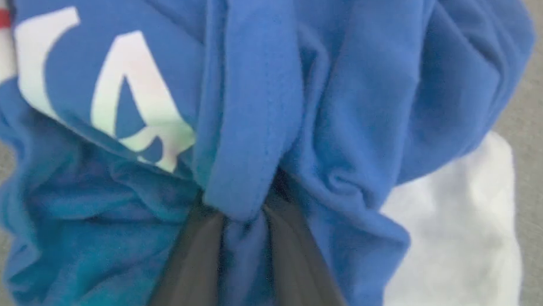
> If you stretched a string from the spot at column 169, row 142 straight to the spot at column 464, row 304, how long would it be?
Just about 4.4 inches.
> If you stretched a string from the spot at column 149, row 126 straight to the spot at column 499, row 301, how long would it be?
Just about 5.1 inches.
> If you stretched a string from the spot at column 457, row 148 straight to the spot at column 338, row 174, how long would it be?
Just about 1.9 inches.
> Tell me the distance from the camera to the spot at column 149, row 126.
Depth: 3.1 inches.
> Answer this for the image: the spot at column 457, row 148 closer to the camera than the spot at column 169, row 142? Yes or no?
No
> Range to the spot at column 499, row 301?
The camera is 4.1 inches from the spot at column 499, row 301.
> Find which of the spot at column 539, row 265 and the spot at column 338, row 174 lies farther from the camera.
The spot at column 539, row 265 is the more distant one.
> I want to know how far the spot at column 464, row 304 is from the camera.
I'd say 4.1 inches.
